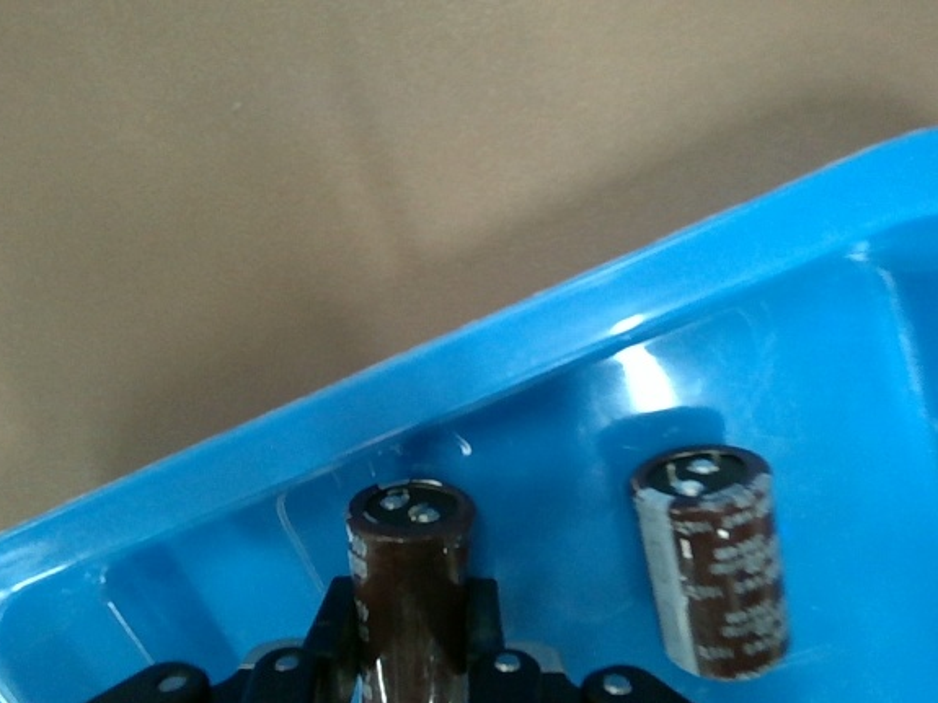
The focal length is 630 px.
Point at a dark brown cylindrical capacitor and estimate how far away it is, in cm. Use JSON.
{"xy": [705, 496], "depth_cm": 13.1}
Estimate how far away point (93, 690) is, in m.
0.167
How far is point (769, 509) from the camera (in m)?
0.133
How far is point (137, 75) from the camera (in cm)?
13.7
